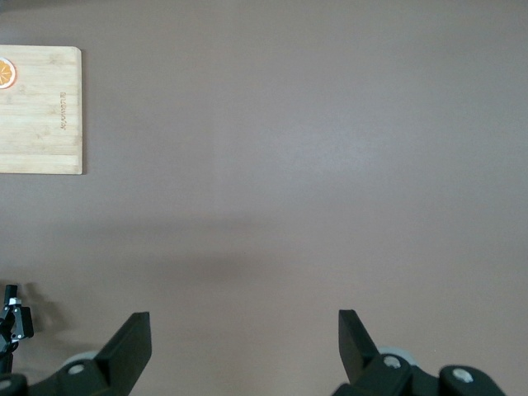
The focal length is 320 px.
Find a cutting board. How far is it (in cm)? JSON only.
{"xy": [41, 92], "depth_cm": 59.6}
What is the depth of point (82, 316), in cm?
63.9
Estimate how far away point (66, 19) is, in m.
0.598
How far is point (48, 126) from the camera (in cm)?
60.0
